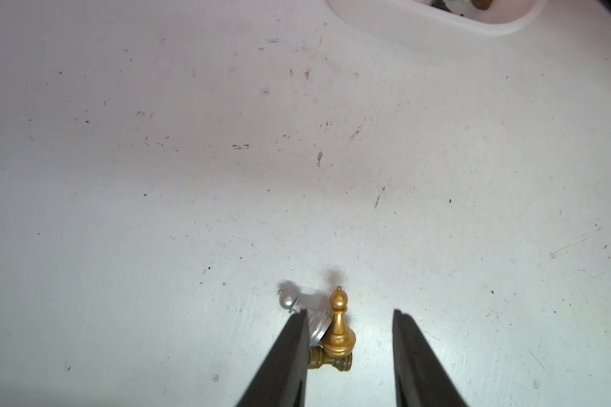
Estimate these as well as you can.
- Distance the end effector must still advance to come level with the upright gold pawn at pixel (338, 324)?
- 76 millimetres.
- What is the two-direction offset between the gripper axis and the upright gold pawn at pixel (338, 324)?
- Left 7 millimetres / down 102 millimetres.
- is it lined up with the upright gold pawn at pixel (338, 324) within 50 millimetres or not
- Nope.
